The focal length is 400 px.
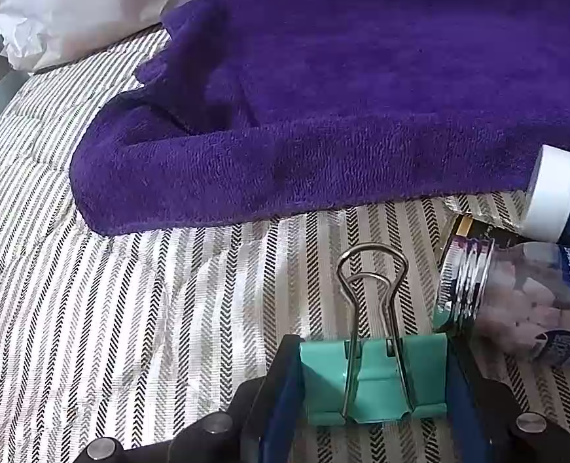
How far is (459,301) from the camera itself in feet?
0.338

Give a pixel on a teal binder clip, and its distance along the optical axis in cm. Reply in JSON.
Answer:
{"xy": [373, 384], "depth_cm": 10.6}

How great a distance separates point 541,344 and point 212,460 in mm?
88

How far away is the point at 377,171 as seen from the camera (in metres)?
0.146

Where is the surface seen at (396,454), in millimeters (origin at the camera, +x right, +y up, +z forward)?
(29, -65, 101)

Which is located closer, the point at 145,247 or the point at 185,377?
the point at 185,377

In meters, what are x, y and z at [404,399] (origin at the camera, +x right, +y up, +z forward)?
(0.032, -0.048, 0.103)

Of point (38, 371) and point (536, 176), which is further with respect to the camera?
point (38, 371)

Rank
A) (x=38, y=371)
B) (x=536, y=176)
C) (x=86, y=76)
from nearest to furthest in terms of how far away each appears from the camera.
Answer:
1. (x=536, y=176)
2. (x=38, y=371)
3. (x=86, y=76)

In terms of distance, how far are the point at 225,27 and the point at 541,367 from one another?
27.8cm

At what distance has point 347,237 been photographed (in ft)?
0.503

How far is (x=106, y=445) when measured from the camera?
72 millimetres

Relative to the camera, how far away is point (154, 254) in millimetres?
165

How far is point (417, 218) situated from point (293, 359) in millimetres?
80

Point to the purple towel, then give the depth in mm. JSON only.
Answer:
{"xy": [413, 98], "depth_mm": 197}

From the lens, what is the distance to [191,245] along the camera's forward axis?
164 millimetres

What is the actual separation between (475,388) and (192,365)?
3.61 inches

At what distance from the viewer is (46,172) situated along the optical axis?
8.92 inches

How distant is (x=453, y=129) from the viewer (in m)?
0.133
